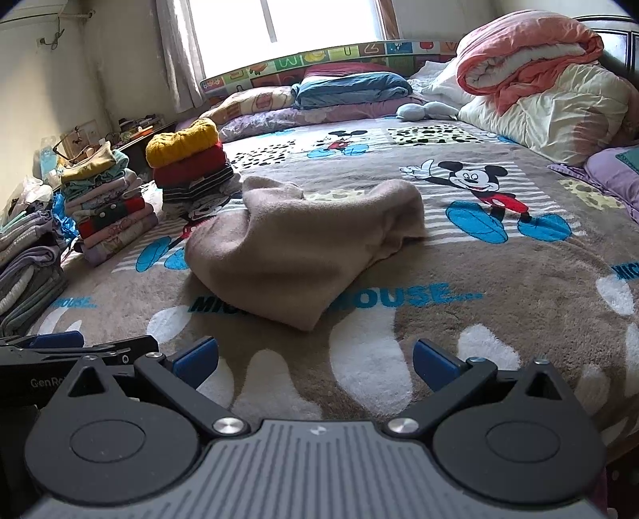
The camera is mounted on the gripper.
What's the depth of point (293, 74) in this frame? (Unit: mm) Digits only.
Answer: 1516
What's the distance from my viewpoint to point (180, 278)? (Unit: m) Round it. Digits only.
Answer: 0.44
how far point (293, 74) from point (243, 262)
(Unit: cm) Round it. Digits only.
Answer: 169
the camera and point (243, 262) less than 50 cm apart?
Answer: yes
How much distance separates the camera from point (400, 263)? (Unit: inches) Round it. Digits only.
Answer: 14
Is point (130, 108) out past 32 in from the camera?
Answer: yes
